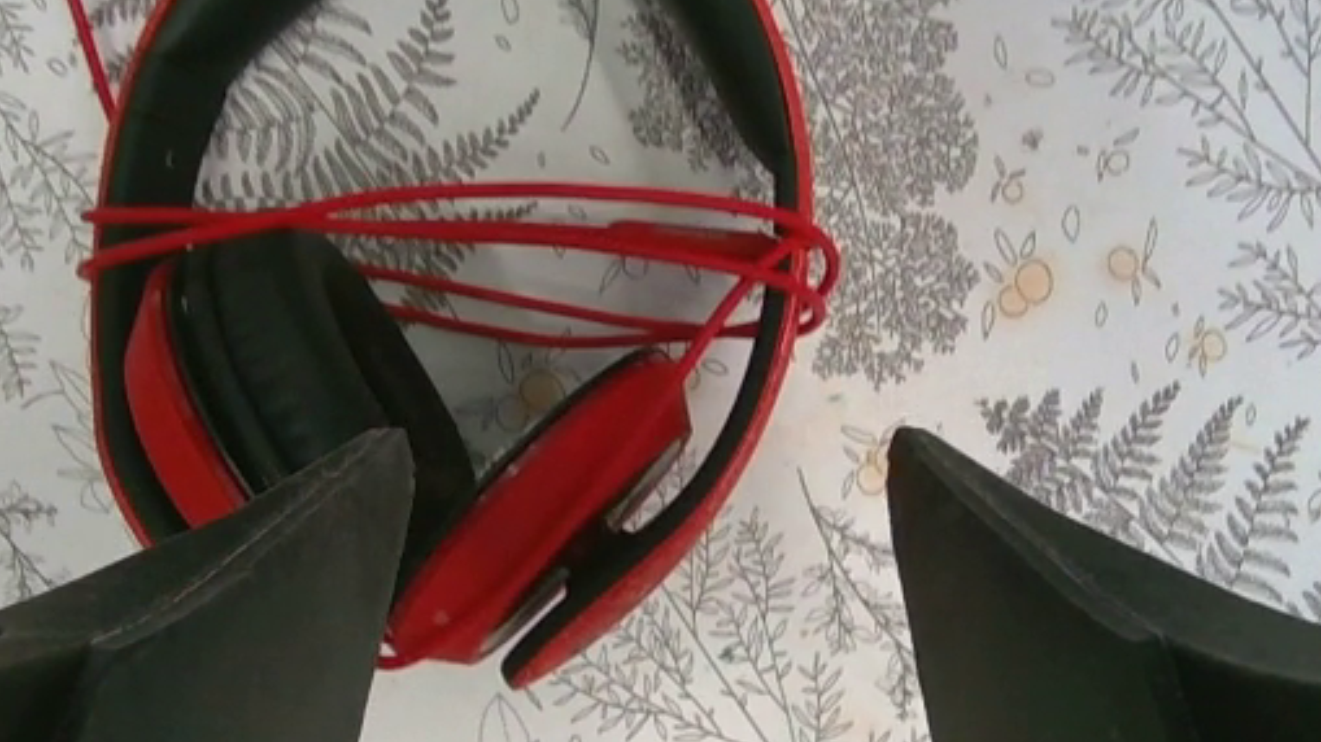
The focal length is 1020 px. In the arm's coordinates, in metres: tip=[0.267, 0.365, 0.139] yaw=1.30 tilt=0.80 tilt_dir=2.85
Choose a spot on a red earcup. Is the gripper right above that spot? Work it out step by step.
Red earcup: pixel (616, 434)
Going straight down, the gripper lands at: (644, 392)
Offset right in the picture ≈ -0.006 m
Offset up in the picture ≈ -0.008 m
Picture right, in the arm's axes = (cos(yaw), sin(yaw)) = (cos(1.30), sin(1.30)) = (0.267, 0.964)
Picture up, in the arm's axes = (-sin(yaw), cos(yaw)) = (-0.964, 0.267)
Move = offset right × picture right + offset up × picture up = -0.006 × (0.267, 0.964) + (-0.008) × (-0.964, 0.267) = (0.006, -0.008) m
New position = tip + move = (0.267, 0.365) + (0.006, -0.008) = (0.273, 0.357) m
Length of the move = √(0.006² + (-0.008)²) = 0.010 m
Lined up (within 0.02 m)? 0.010 < 0.02, so yes
